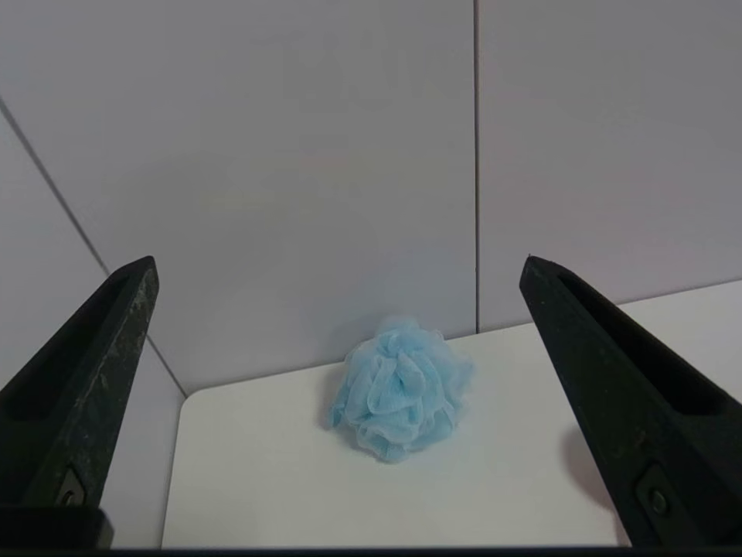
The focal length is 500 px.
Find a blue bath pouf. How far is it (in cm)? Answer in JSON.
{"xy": [400, 403], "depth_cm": 48.9}
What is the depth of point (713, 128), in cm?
47.3
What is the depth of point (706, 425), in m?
0.073
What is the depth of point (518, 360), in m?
0.598
